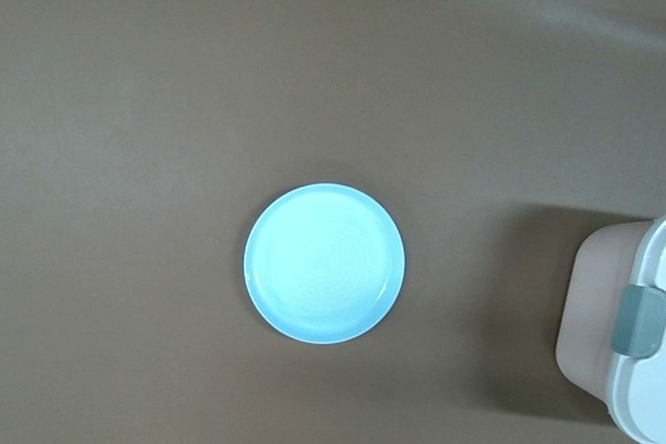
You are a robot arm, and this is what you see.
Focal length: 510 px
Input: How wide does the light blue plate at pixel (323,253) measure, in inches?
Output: I'd put it at 7.3 in.
